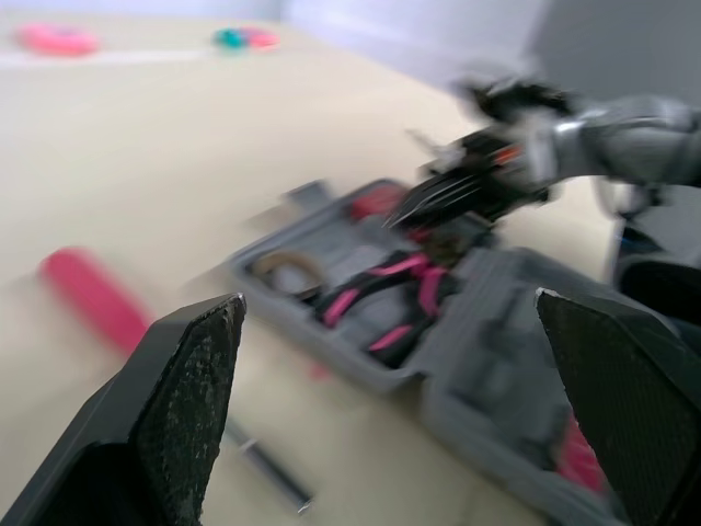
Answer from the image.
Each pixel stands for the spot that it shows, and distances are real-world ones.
[request] Between the spot at (451, 186) and the spot at (491, 258), what's the distance?
[reply] Approx. 0.060 m
[request] How far does the camera sit from the spot at (420, 396)?
[reply] Approx. 0.217 m
[request] In this picture, how far from the camera is the spot at (456, 358)?
[reply] Approx. 0.225 m
[request] How far does the spot at (652, 336) lie from the point of view of this shot?
[reply] Approx. 0.069 m
